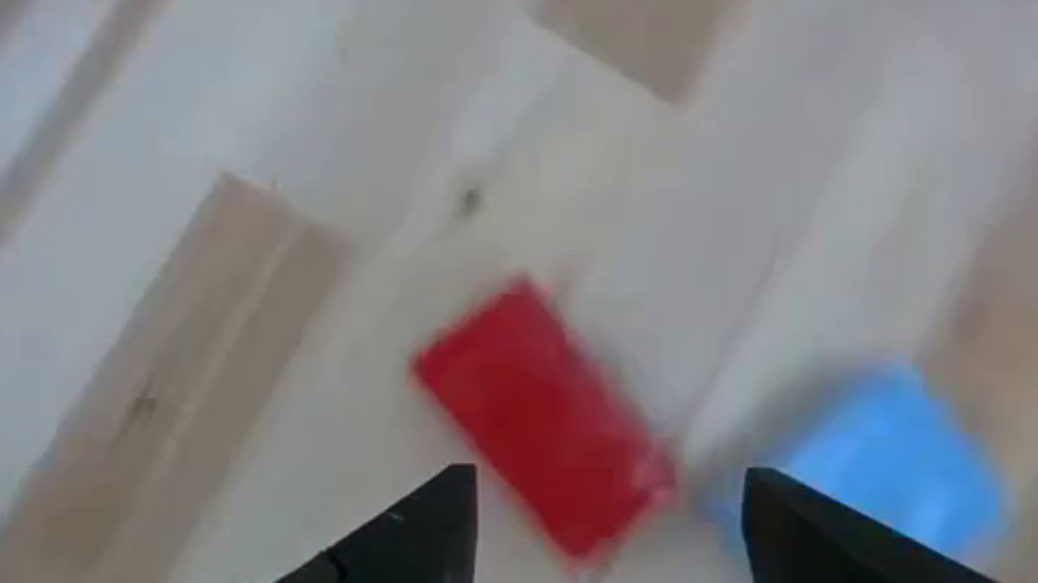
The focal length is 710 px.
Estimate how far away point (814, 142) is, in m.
0.186
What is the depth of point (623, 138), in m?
0.182
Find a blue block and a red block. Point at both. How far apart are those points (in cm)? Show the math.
Blue block: pixel (891, 470), depth ≈ 15.6 cm
Red block: pixel (545, 418), depth ≈ 16.2 cm
Gap across the image ≈ 7.8 cm
Depth gap = 16.2 − 15.6 = 0.6 cm
Straight-line distance = √(gap across the image² + depth gap²) = √(7.8² + 0.6²) = 7.8 cm
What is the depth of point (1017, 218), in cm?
19.0
